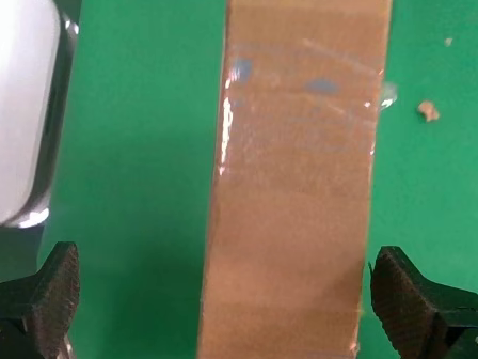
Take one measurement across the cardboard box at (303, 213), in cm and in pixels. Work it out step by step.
Physical span ≈ 4.4 cm
Opposite edges: (211, 206), (367, 219)
Span in pixels = √((367 - 211)² + (219 - 206)²) = 157 px
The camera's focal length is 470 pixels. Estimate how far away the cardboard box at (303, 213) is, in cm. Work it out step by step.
Distance from the camera = focal length · physical span / span in pixels = 470 · 4.4 / 157 = 13.2 cm
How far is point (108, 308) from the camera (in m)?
0.42
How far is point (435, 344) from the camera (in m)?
0.11
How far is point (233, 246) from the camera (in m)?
0.14
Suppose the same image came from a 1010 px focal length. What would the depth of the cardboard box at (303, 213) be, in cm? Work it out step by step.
Distance from the camera = focal length · physical span / span in pixels = 1010 · 4.4 / 157 = 28.3 cm
